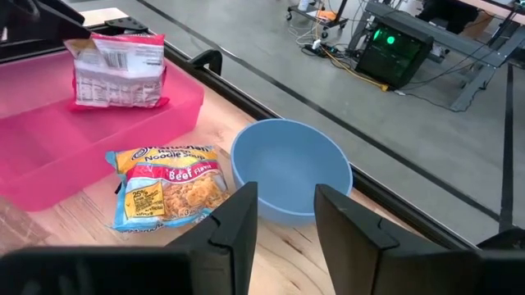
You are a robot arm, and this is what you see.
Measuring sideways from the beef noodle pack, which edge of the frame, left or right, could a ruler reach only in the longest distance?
Right.
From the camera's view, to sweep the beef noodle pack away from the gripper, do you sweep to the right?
No.
